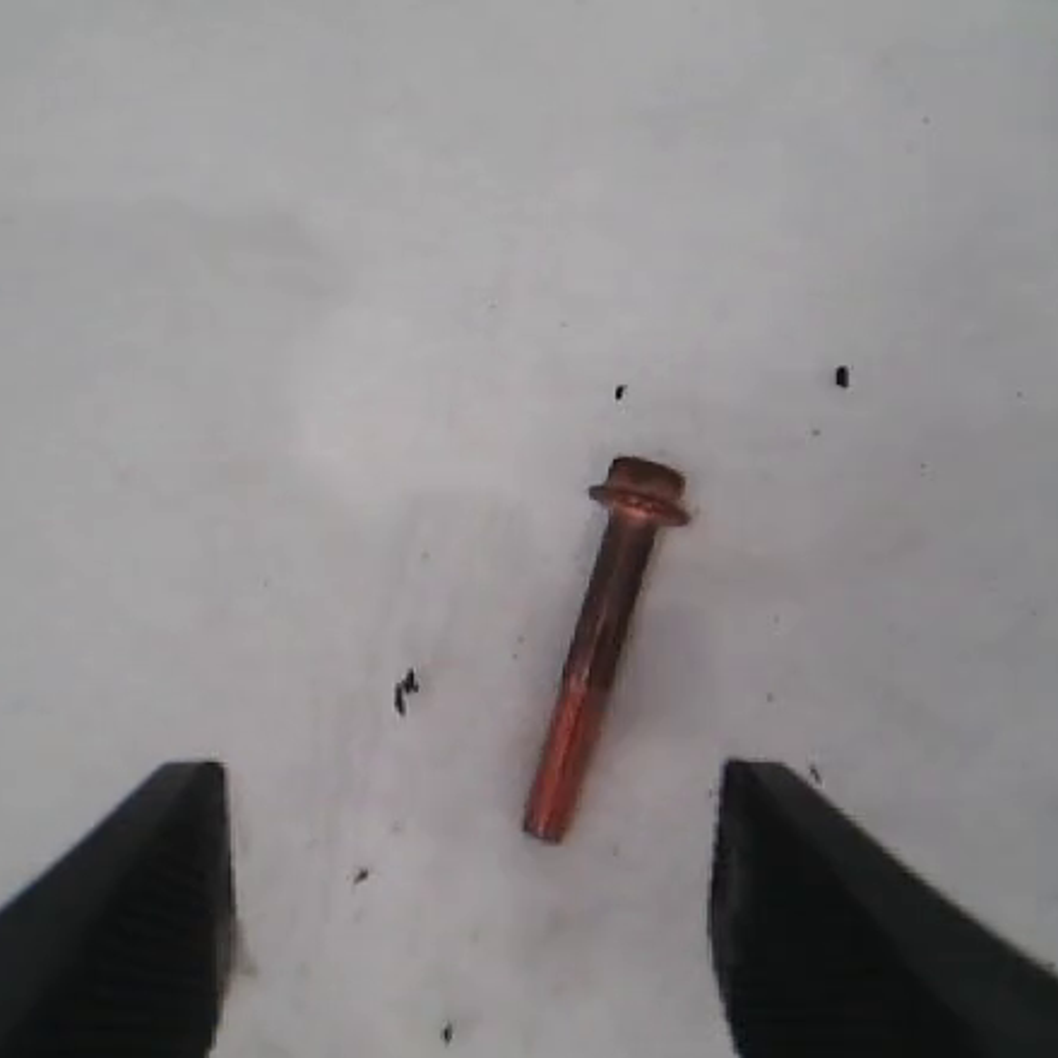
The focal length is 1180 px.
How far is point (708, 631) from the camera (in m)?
0.234
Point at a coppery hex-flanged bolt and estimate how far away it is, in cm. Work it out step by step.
Position in the image: (643, 491)
Opposite edges: (539, 761), (655, 463)
Size in pixels = sqrt((655 - 539)^2 + (761 - 463)^2) = 320 px
Real size: about 6.3 cm
Depth = focal length * real size / size in pixels = 1180 * 6.3 / 320 = 23.2 cm
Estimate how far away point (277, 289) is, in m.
0.259
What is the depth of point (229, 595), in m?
0.249
